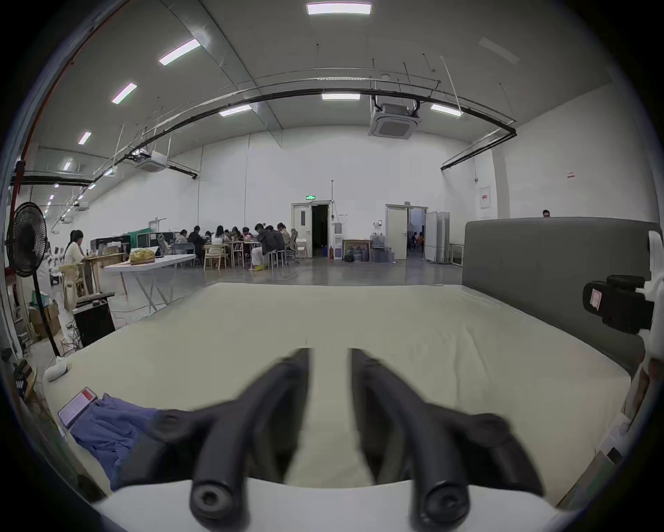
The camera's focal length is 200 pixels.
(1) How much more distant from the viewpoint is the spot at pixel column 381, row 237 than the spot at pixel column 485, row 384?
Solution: 6.59 metres.
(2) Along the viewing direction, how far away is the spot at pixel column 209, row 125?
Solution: 5.29 metres.
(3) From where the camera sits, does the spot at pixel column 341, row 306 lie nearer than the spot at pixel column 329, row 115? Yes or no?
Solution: Yes.
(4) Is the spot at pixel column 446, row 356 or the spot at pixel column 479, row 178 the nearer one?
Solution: The spot at pixel column 446, row 356.
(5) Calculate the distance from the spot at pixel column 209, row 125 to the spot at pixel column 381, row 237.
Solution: 8.00 metres.
